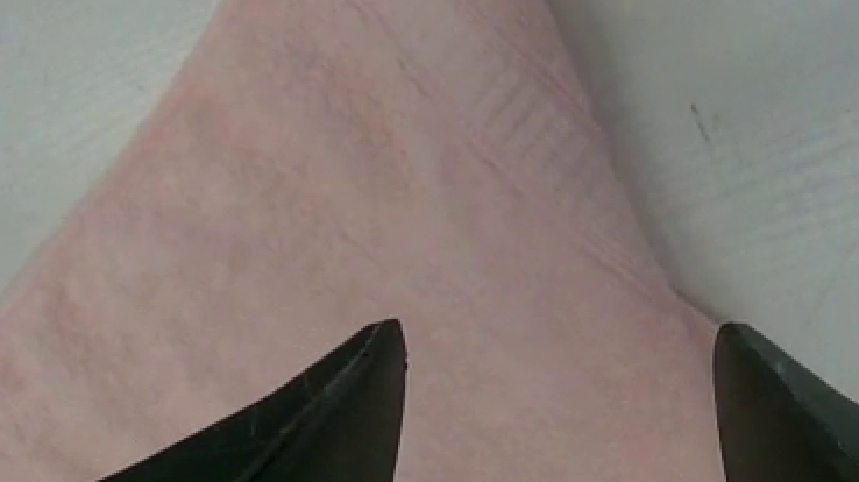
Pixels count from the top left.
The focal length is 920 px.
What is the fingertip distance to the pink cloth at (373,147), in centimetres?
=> About 12.7 cm
